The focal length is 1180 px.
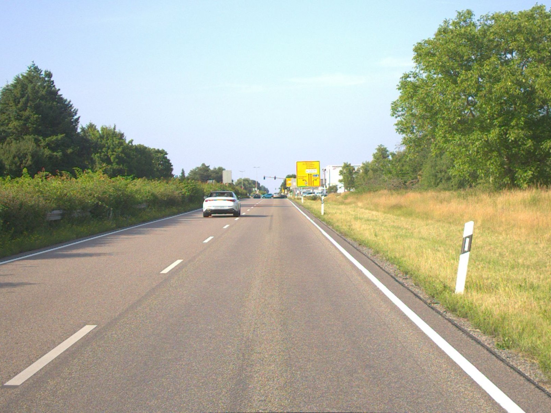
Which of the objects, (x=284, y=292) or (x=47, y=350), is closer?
(x=47, y=350)

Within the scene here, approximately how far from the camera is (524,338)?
1165 centimetres

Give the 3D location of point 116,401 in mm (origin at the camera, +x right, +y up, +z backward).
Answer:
(-1135, -1382, -8461)

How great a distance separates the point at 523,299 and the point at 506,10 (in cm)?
4992

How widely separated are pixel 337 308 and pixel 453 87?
45.6m

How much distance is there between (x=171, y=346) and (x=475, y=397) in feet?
12.1

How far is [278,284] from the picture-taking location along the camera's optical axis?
735 inches

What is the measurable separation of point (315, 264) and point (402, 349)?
11.9 m

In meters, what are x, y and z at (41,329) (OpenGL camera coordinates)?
(-2.48, -1.29, -12.56)

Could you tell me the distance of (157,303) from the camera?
15.4 meters

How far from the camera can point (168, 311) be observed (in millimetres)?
14390

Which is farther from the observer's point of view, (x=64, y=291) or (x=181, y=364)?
(x=64, y=291)

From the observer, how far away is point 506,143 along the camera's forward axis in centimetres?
5898

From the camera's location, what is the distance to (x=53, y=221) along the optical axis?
34430 millimetres

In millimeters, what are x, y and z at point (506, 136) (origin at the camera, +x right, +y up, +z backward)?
(11434, 3464, -58159)

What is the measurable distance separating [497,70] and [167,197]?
19231 millimetres

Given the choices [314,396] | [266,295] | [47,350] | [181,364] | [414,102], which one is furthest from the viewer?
[414,102]

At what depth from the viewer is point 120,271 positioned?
21.2 metres

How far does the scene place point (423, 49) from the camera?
59.9 m

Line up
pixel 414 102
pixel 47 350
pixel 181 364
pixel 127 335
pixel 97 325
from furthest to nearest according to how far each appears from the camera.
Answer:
pixel 414 102 > pixel 97 325 > pixel 127 335 > pixel 47 350 > pixel 181 364

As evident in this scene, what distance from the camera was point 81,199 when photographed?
38.3 meters

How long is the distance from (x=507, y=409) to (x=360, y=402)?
3.46 ft
